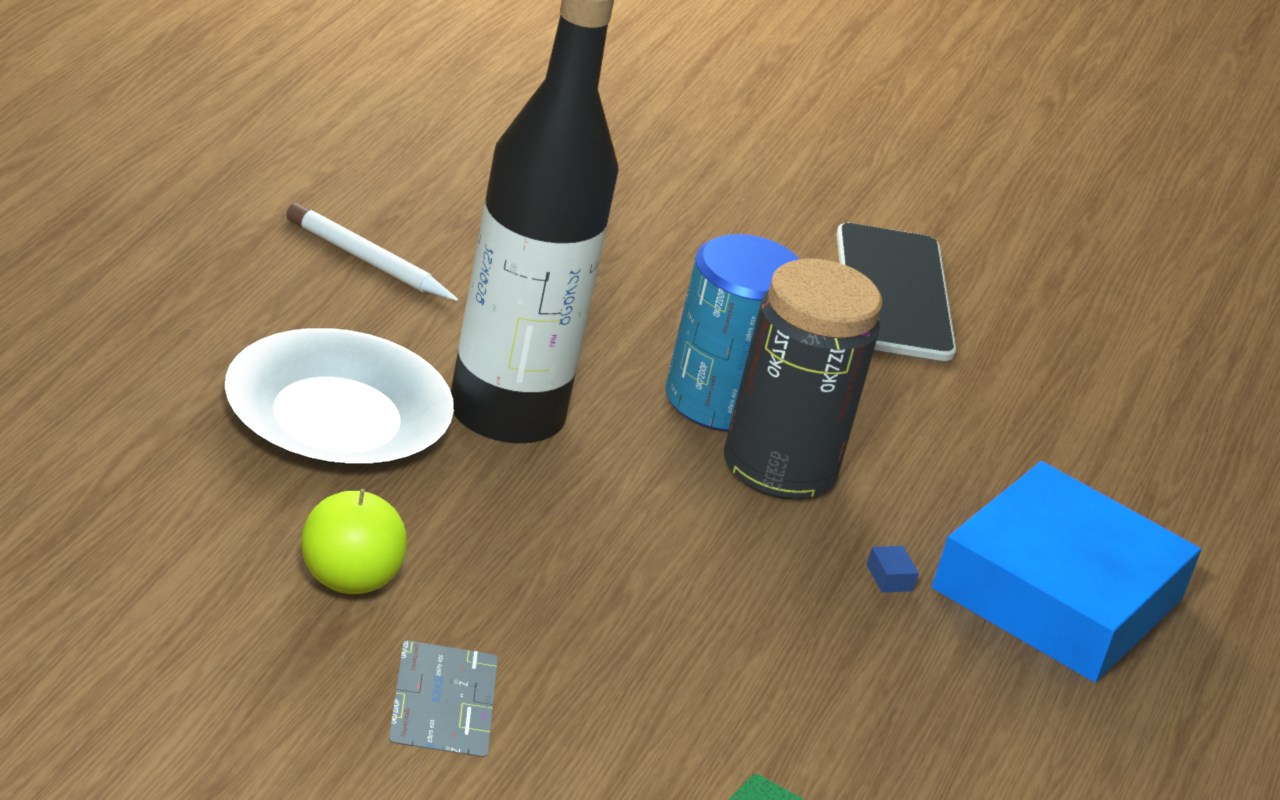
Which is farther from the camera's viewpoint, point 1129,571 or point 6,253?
point 6,253

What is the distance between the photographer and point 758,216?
6.682ft

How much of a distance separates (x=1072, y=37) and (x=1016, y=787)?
98.9cm

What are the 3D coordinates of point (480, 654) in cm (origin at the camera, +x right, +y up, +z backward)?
(-9.0, -14.4, -157.4)

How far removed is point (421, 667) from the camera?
1555 mm

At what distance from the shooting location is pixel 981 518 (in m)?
1.703

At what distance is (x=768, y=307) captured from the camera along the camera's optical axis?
1701 mm

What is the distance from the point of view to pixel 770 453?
172.9cm

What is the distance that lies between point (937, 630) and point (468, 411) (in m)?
0.324

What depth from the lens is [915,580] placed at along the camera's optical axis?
169.4 cm

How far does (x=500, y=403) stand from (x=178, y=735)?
0.349 m

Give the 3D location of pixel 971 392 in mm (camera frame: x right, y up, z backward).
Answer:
(226, 5, -1896)

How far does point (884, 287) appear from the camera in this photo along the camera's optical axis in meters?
1.972

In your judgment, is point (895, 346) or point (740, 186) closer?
point (895, 346)

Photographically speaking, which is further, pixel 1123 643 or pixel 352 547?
pixel 1123 643

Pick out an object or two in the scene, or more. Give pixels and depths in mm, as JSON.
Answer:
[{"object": "card", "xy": [444, 699], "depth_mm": 1537}, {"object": "block", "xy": [892, 569], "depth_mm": 1690}]

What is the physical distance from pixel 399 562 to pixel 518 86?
642mm

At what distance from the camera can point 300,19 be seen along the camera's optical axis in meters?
2.153
